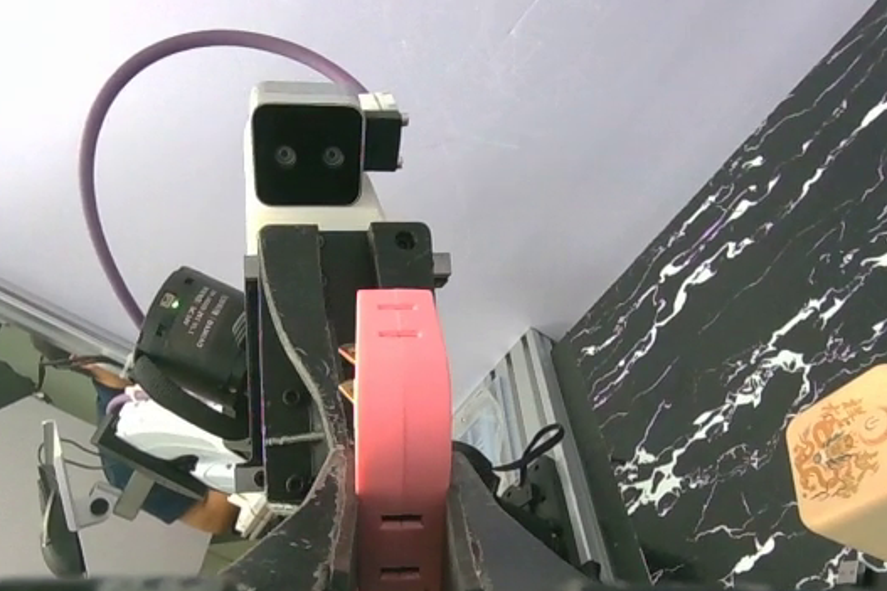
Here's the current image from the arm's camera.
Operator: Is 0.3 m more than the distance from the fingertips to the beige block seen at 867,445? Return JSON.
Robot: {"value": true}
